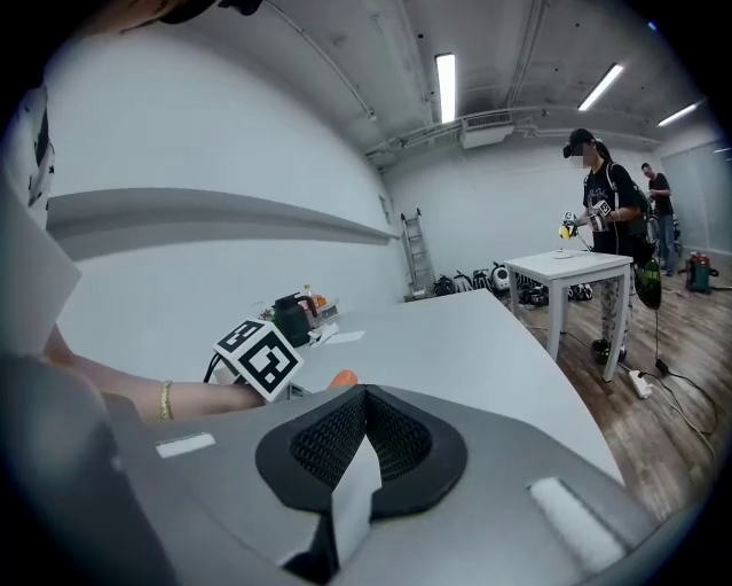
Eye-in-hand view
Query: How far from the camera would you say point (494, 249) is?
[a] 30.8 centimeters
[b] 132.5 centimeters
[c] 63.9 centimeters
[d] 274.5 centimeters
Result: d
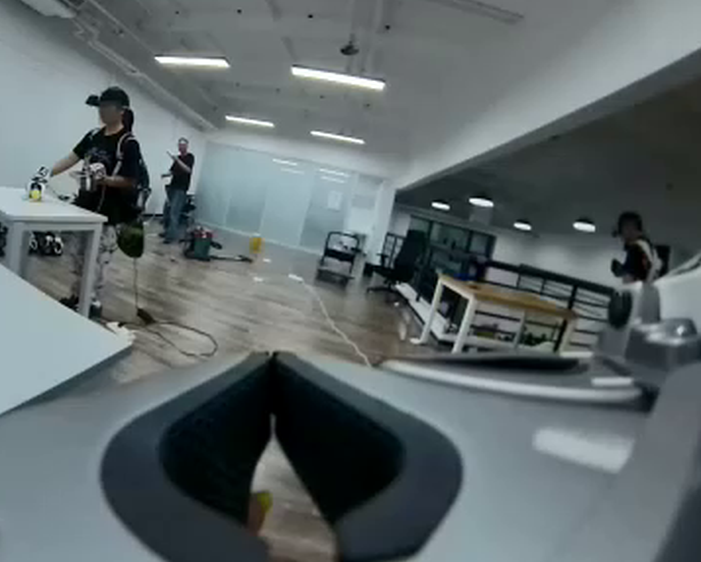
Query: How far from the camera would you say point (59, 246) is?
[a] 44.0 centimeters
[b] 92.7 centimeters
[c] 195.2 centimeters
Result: c
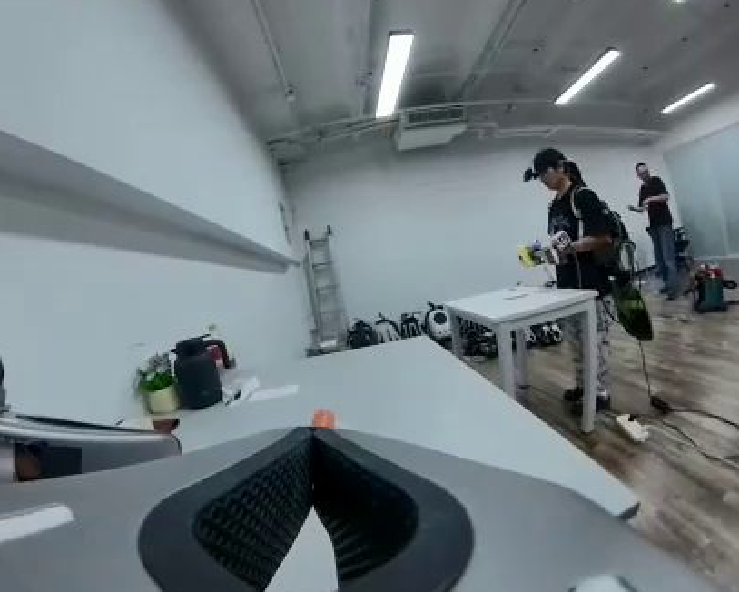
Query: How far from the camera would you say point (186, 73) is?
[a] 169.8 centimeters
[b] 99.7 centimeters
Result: b
